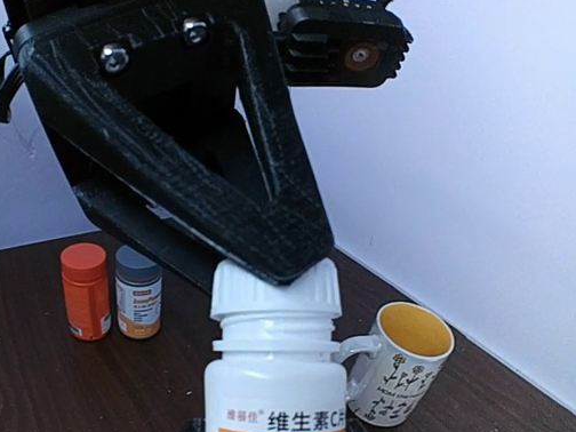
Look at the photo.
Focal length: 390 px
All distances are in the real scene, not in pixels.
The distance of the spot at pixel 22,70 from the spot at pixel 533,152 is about 23.5 in.
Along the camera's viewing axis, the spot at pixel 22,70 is 2.7 in out.
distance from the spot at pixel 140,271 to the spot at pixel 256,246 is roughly 13.6 in
